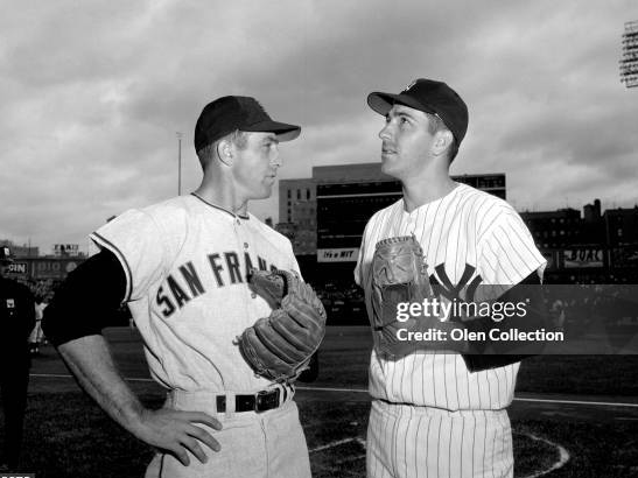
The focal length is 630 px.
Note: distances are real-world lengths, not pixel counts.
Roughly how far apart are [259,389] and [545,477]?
3528mm

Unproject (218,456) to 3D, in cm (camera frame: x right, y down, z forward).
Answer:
(-33, 72, 211)

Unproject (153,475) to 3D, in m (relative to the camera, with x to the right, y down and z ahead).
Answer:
(-0.55, 0.79, 2.13)

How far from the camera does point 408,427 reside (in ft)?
7.42

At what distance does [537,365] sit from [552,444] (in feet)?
20.1

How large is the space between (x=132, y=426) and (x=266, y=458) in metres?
0.51

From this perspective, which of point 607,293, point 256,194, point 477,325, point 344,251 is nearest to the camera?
point 477,325

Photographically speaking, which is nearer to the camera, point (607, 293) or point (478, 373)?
point (478, 373)

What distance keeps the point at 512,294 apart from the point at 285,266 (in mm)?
917

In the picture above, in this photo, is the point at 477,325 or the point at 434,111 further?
the point at 434,111

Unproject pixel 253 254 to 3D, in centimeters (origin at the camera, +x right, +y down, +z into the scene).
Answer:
(-25, 6, 242)

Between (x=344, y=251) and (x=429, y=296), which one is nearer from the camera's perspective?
(x=429, y=296)

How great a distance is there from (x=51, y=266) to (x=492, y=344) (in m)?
76.1

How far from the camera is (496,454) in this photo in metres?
2.24

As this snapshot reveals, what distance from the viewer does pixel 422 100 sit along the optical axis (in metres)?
2.52

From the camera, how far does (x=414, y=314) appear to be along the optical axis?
2.10 m

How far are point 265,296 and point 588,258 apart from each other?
1716 inches

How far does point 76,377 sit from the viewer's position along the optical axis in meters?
1.97

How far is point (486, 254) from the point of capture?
7.46ft

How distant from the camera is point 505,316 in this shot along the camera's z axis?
2092mm

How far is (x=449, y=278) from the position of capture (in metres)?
2.31

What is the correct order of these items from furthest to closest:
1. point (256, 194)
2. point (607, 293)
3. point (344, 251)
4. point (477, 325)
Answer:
point (344, 251) → point (607, 293) → point (256, 194) → point (477, 325)

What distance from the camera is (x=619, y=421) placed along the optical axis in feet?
22.5
